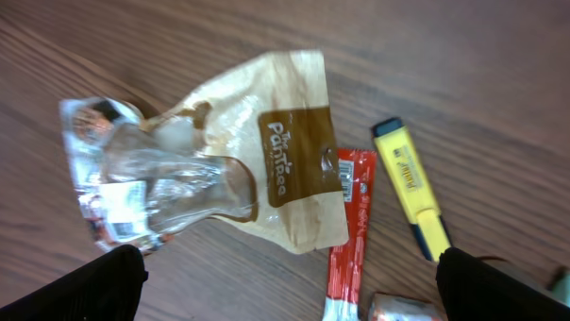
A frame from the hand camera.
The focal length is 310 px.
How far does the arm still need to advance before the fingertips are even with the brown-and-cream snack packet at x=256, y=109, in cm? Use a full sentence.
The forward distance from the fingertips along the tool axis to the brown-and-cream snack packet at x=256, y=109 is 14.5cm.

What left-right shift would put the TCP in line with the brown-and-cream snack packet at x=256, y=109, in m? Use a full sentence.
For the fingers to line up with the brown-and-cream snack packet at x=256, y=109, the hand should shift 0.028m to the left.

